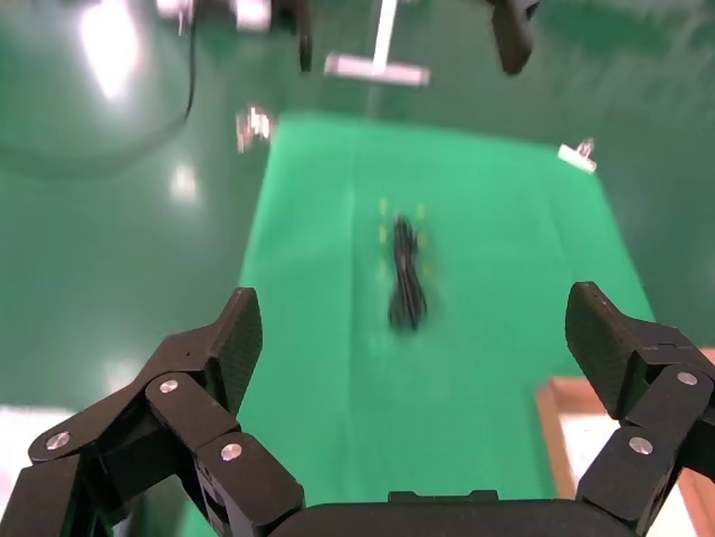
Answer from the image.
[INFO] proximity winner point 527,212 vs point 400,304: point 400,304
[INFO] point 327,76 depth value: 90 cm
[INFO] depth to point 227,92: 83 cm
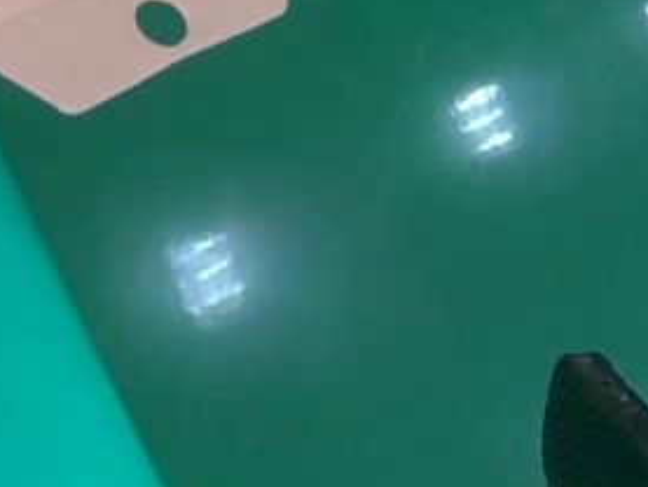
[INFO] proximity winner point 609,115 vs point 387,338: point 387,338
[INFO] point 586,469 depth value: 14 cm
[INFO] depth to point 415,22: 63 cm
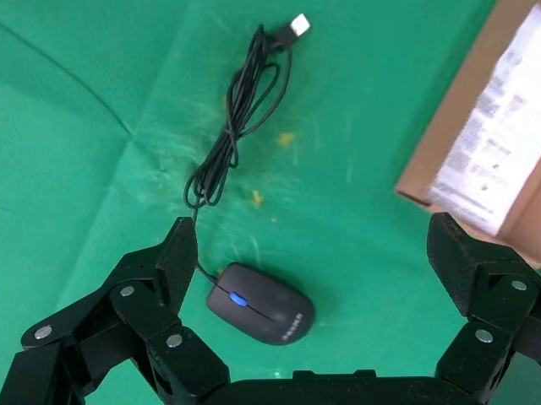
[INFO] proximity winner point 233,26 vs point 431,343: point 233,26
[INFO] point 259,17 depth value: 29 cm
[INFO] depth to point 308,59: 30 cm
